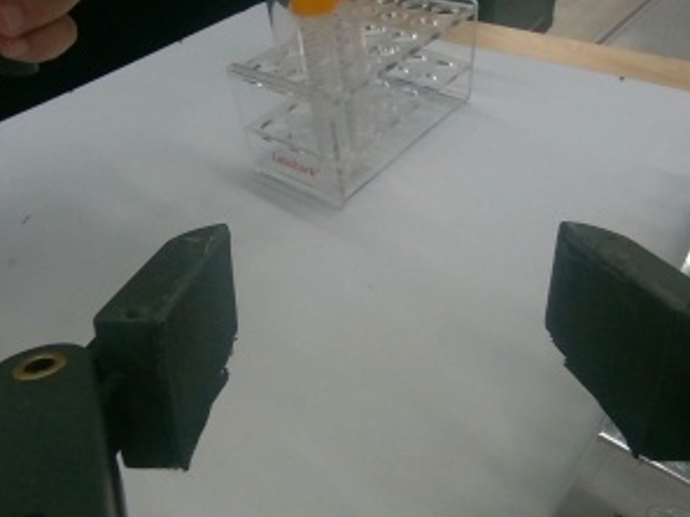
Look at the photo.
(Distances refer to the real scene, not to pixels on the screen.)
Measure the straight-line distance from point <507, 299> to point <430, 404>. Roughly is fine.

approx. 7 centimeters

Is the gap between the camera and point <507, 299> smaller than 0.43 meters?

yes

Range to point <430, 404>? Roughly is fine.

approx. 21 centimeters

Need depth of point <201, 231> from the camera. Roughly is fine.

approx. 10 centimeters

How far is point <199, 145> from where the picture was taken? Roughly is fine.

approx. 38 centimeters

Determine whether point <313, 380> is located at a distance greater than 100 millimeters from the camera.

yes

